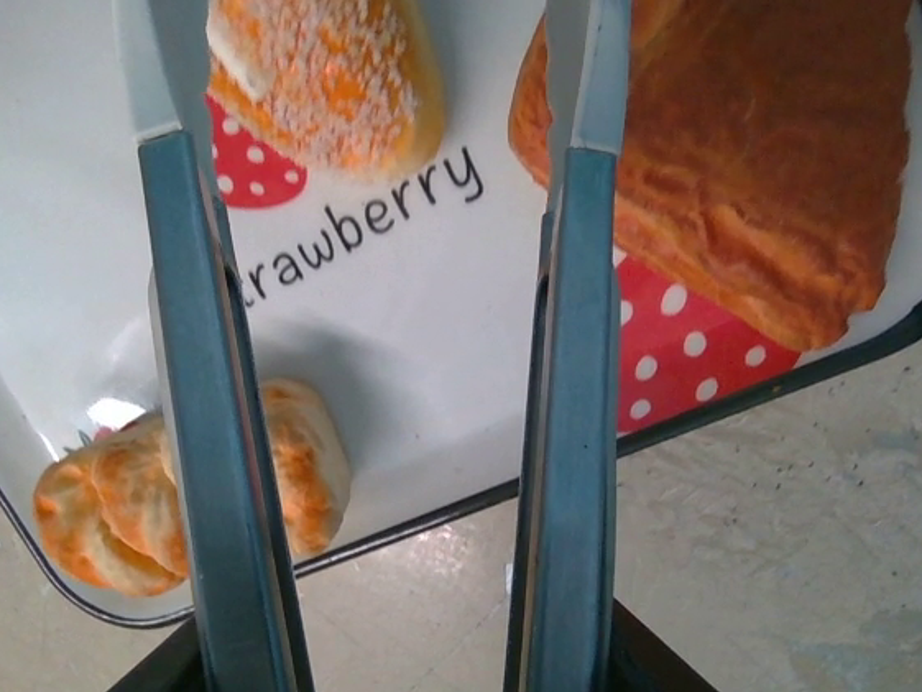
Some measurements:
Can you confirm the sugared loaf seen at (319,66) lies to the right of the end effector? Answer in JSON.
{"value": false}
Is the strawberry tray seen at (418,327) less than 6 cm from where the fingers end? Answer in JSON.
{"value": false}
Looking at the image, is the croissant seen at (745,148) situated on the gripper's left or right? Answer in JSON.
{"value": "right"}
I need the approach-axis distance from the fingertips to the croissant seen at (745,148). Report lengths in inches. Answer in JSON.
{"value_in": 3.6}
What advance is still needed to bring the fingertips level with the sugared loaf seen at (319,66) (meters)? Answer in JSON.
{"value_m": 0.114}
